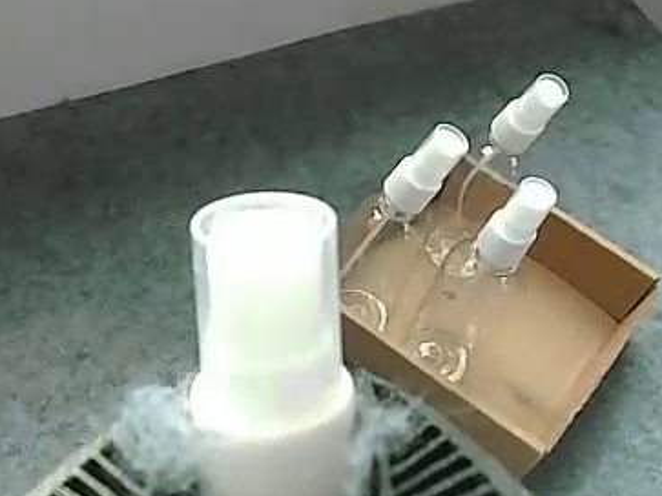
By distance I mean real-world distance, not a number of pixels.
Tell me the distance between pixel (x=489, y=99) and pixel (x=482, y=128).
3.4 cm
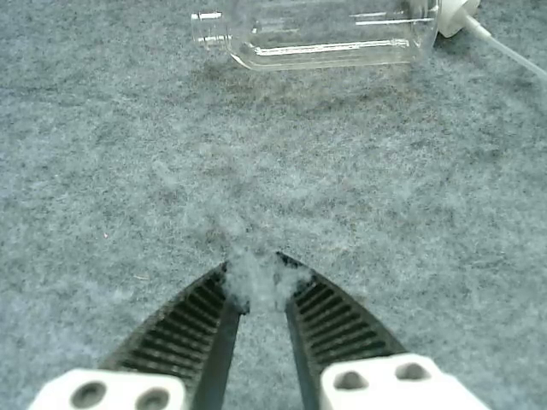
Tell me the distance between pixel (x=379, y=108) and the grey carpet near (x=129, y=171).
12.5 cm
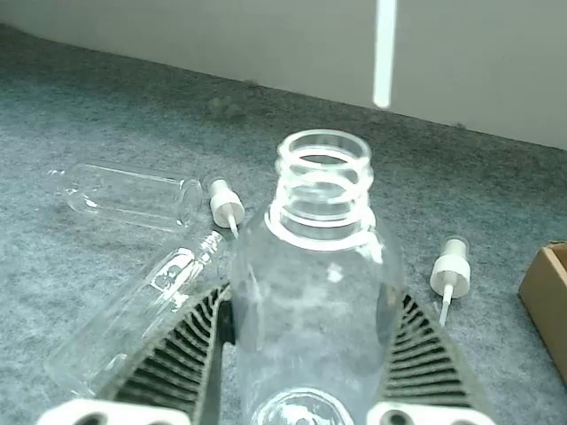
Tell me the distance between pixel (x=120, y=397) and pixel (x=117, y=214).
24.9 cm
